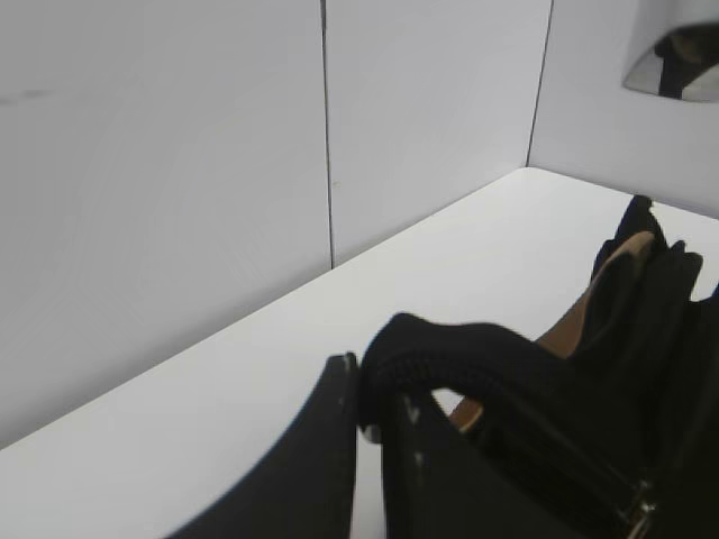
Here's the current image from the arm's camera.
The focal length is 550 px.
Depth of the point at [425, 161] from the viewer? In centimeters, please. 65.2
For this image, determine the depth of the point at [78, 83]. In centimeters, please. 33.8
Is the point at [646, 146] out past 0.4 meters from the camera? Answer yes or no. yes
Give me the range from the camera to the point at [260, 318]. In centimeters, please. 48.1
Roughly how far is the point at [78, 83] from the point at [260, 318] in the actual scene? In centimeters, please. 23.0
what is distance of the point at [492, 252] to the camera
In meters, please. 0.600
